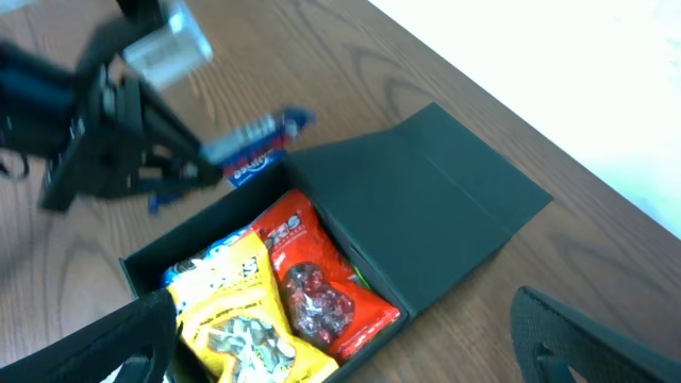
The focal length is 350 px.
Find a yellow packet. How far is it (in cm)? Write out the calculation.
Position in the image: (237, 335)
Edges: (200, 360), (282, 309)
Size in pixels = √((282 - 200)² + (360 - 309)²) = 97 px
True size ≈ 8.2 cm
Distance = focal length × true size / size in pixels = 350 × 8.2 / 97 = 29.6 cm
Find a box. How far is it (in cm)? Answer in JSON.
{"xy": [421, 198], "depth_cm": 38.8}
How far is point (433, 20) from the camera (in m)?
0.537
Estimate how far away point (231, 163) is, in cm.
26.2
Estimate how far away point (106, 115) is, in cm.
18.5
